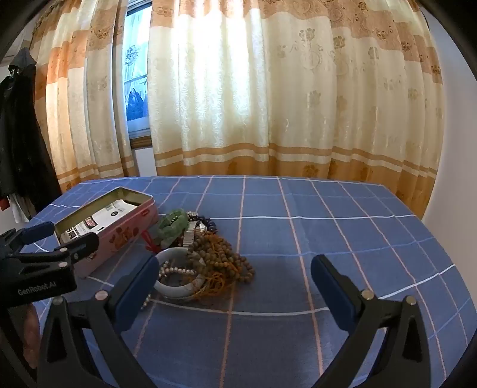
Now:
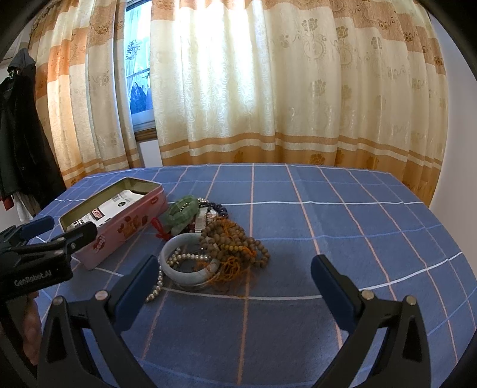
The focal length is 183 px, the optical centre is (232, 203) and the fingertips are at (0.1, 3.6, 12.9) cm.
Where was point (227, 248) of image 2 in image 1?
[212, 264]
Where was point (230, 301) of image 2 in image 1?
[214, 315]
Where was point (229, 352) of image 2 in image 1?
[211, 362]
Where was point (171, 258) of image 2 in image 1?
[160, 270]
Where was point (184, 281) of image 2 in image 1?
[171, 294]
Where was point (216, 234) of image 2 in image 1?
[202, 250]
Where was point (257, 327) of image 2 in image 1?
[239, 340]
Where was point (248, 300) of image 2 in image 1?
[231, 315]
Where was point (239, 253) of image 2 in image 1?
[225, 269]
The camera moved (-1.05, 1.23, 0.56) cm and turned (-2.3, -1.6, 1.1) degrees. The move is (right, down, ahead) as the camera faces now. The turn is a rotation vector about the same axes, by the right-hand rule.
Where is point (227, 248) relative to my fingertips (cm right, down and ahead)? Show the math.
Match in image 1: (212, 264)
Lens distortion: small
Corrected for the turn = (212, 264) rotated by (2.3, 1.6, -1.1) degrees = (218, 256)
Shift in x = 218 - 227 = -9 px, too small to triangulate
Estimated depth ~ 20.2 cm
Right of the camera = (x - centre x) * depth / focal length = (227 - 232) * 20.2 / 183 = -0.6 cm
Down from the camera = (y - centre y) * depth / focal length = (248 - 203) * 20.2 / 183 = 5.0 cm
From the fingertips = (right, down, depth) - fingertips = (-0.6, 5.0, 20.2) - (0.1, 3.6, 12.9) = (-0.7, 1.4, 7.3) cm
Between the fingers? no
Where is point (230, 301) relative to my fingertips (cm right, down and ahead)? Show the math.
Match in image 1: (214, 315)
Lens distortion: too large to triangulate
Estimated depth ~ 16.8 cm
Right of the camera ~ -0.2 cm
Down from the camera ~ 10.0 cm
From the fingertips = (right, down, depth) - fingertips = (-0.2, 10.0, 16.8) - (0.1, 3.6, 12.9) = (-0.3, 6.4, 3.9) cm
Between the fingers? no
